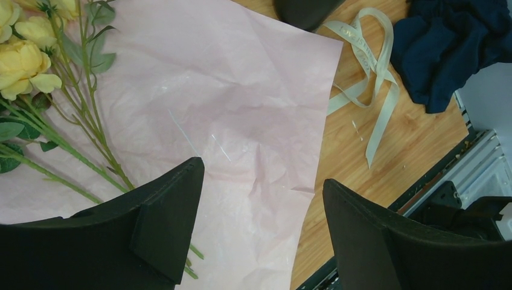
Operator: What lateral offset do the fingertips have to make up to be aligned with the cream ribbon at (349, 31)?
Robot: right by 155 millimeters
Operator: Robot, is the thick green rose stem at (8, 153) under 500 millimeters from your finger tips? Answer yes or no.
Robot: yes
Operator: Left/right offset of the black vase at (303, 13) with respect to the end effector?
Robot: right by 60 millimeters
Operator: The black vase at (303, 13): how far in front of the fingers, along the direction the hand points?
Robot: 334 millimeters
Operator: How far must the end effector move forward until its tips are level with the cream ribbon at (349, 31)?
Robot: 387 millimeters
